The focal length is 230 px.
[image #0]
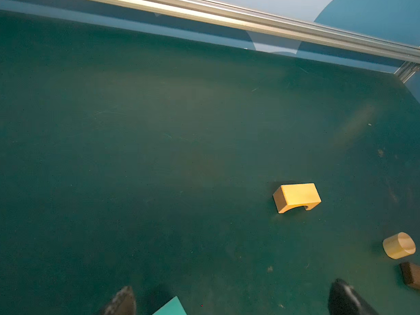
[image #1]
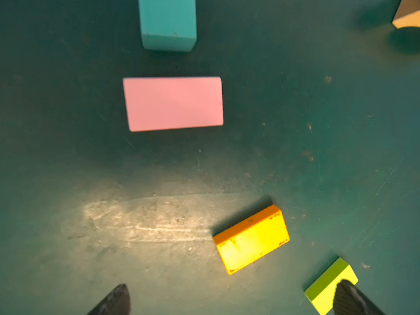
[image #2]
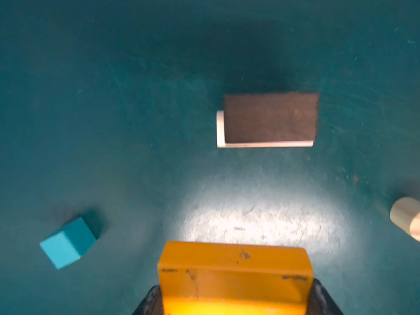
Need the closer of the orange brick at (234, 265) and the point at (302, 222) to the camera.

orange brick at (234, 265)

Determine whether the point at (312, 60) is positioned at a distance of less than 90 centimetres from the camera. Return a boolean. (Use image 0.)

true

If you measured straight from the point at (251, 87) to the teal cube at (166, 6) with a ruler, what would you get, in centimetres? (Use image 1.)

7

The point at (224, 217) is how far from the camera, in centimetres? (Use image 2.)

24

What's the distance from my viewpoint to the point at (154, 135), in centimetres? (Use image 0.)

35

